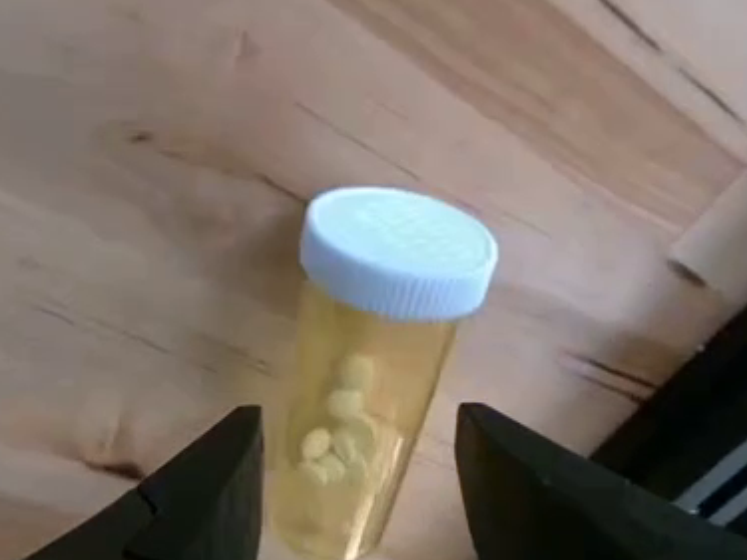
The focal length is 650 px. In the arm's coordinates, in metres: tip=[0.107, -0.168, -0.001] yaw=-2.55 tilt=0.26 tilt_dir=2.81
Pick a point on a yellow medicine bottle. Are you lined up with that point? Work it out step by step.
Yellow medicine bottle: at (353, 429)
Where the gripper would land: (365, 414)
Error right in the picture ~ -0.002 m
Error up in the picture ~ -0.002 m
Picture right, in the arm's axes = (cos(yaw), sin(yaw)) = (cos(-2.55), sin(-2.55)) = (-0.830, -0.558)
Picture up, in the arm's axes = (-sin(yaw), cos(yaw)) = (0.558, -0.830)
Move = error right * picture right + error up * picture up = -0.002 * (-0.830, -0.558) + (-0.002) * (0.558, -0.830) = (0.001, 0.003) m
Target = tip + move = (0.107, -0.168) + (0.001, 0.003) = (0.108, -0.165) m
Distance to move = sqrt(0.001**2 + 0.003**2) = 0.003 m
Lined up (within 0.02 m)? 0.003 < 0.02, so yes
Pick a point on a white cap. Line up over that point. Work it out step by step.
White cap: at (397, 254)
Where the gripper would land: (365, 414)
Error right in the picture ~ 0.003 m
Error up in the picture ~ 0.032 m
Picture right, in the arm's axes = (cos(yaw), sin(yaw)) = (cos(-2.55), sin(-2.55)) = (-0.830, -0.558)
Picture up, in the arm's axes = (-sin(yaw), cos(yaw)) = (0.558, -0.830)
Move = error right * picture right + error up * picture up = 0.003 * (-0.830, -0.558) + 0.032 * (0.558, -0.830) = (0.015, -0.028) m
Target = tip + move = (0.107, -0.168) + (0.015, -0.028) = (0.122, -0.196) m
Distance to move = sqrt(0.015**2 + (-0.028)**2) = 0.032 m
Lined up before moving (within 0.02 m)? 0.032 >= 0.02, so no
